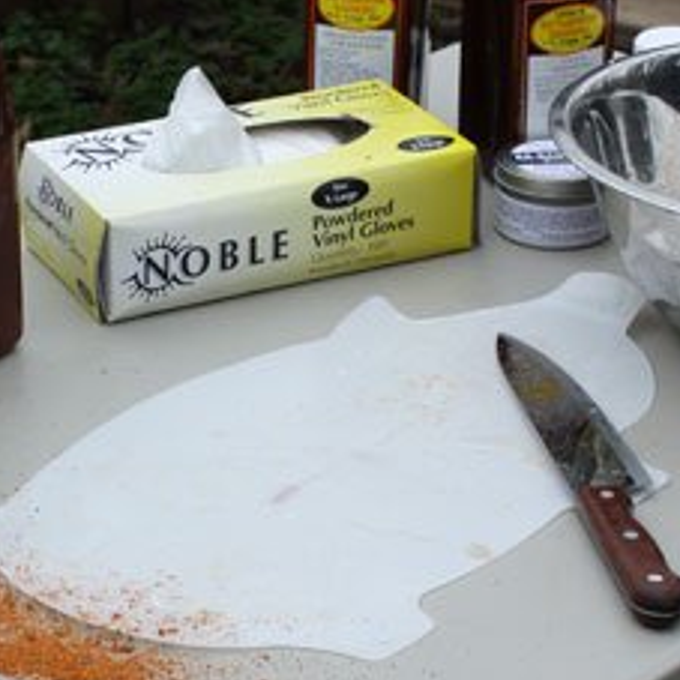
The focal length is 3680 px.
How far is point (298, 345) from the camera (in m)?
1.99
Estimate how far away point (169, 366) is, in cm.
196.6
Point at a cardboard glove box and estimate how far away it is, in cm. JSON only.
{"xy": [247, 208], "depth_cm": 200.6}
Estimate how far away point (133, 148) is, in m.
2.06
